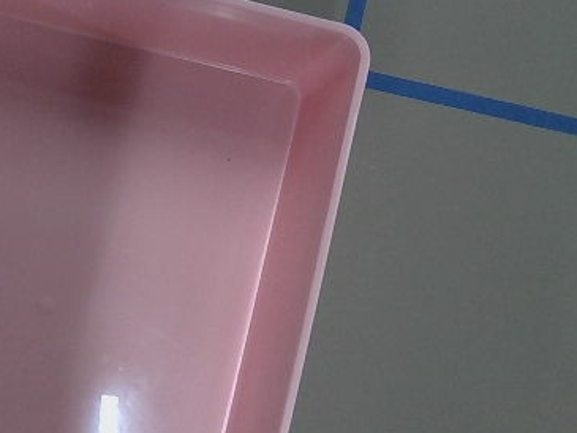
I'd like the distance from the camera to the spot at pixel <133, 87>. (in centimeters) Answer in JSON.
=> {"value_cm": 40.1}
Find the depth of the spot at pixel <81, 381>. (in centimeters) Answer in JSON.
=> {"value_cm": 39.9}
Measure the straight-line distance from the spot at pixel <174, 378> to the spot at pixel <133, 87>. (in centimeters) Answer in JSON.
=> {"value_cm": 16.3}
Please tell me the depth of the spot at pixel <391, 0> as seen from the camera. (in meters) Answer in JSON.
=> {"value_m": 0.426}
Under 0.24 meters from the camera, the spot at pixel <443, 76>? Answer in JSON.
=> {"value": false}
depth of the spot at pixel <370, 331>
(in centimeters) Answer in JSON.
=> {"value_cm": 42.6}
